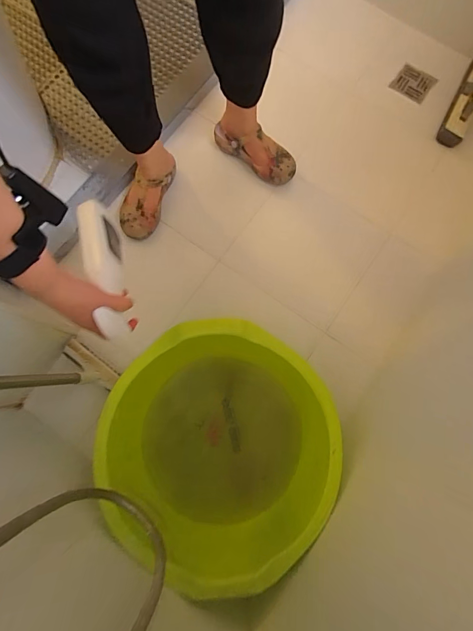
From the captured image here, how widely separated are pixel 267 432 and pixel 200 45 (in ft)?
3.569

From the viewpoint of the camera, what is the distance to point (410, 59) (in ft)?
3.488

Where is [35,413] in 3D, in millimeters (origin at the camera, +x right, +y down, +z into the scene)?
(-412, 201, 711)

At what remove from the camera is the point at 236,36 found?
2.063 feet

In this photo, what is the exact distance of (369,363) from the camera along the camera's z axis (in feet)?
2.523

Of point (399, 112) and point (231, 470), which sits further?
point (399, 112)

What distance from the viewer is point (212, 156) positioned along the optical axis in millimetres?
915

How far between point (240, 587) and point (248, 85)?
0.910 metres

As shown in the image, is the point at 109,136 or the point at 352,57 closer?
the point at 109,136

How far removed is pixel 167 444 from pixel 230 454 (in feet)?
0.444

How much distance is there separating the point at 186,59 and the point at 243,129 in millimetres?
370

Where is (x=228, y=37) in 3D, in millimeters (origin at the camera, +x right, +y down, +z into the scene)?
(-14, -506, 632)

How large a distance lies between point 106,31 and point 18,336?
54.2 cm

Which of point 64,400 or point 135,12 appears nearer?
point 135,12

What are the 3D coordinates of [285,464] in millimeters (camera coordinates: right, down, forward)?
(101, 309, 719)

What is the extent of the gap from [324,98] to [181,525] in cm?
124.3

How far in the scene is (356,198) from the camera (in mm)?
992

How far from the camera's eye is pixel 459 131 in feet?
3.024

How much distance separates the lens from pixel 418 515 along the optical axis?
25.59 inches

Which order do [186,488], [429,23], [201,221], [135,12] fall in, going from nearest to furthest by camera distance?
[135,12]
[186,488]
[201,221]
[429,23]

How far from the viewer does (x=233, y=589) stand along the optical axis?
533 mm

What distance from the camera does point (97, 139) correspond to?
930 millimetres

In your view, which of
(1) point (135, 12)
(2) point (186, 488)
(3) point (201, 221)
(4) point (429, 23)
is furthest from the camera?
(4) point (429, 23)
